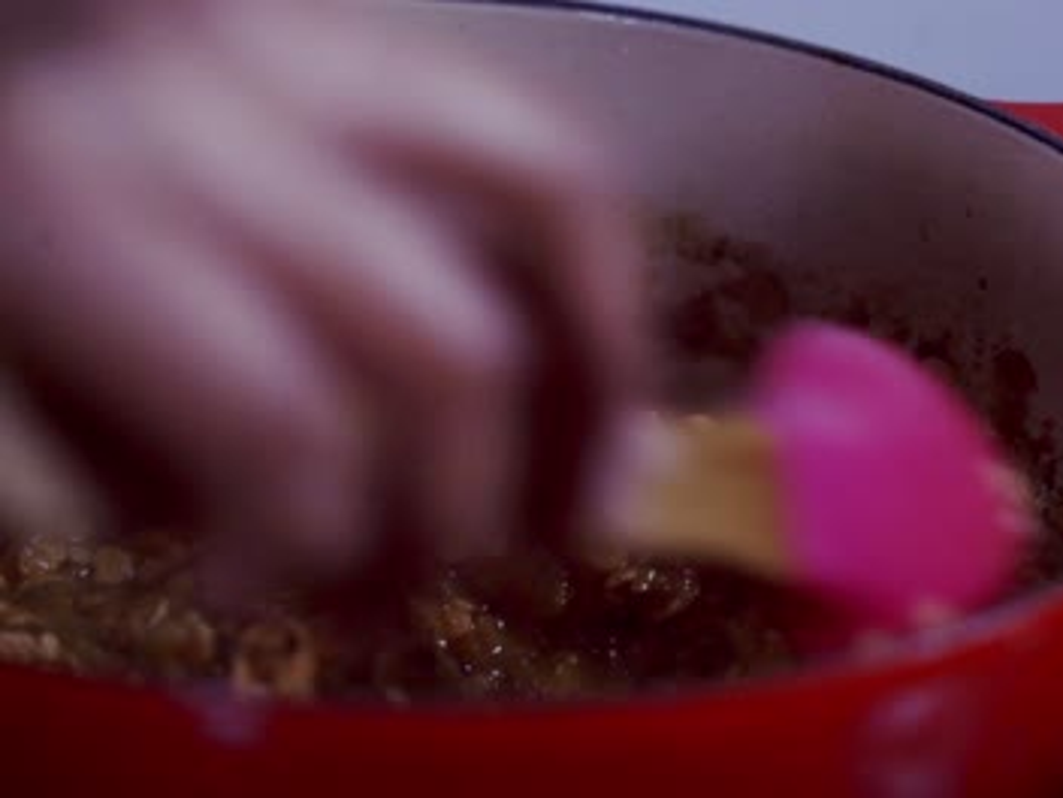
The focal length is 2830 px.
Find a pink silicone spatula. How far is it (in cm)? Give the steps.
Pixel: (847, 485)
Endpoints: (674, 442), (1031, 527)
Apparent size = sqrt((1031 - 674)^2 + (527 - 442)^2) = 367 px
True size ≈ 7.5 cm
Distance from the camera = focal length * true size / apparent size = 2830 * 7.5 / 367 = 57.8 cm
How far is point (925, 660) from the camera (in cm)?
49.8
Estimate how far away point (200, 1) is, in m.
0.574
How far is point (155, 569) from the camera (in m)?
0.742
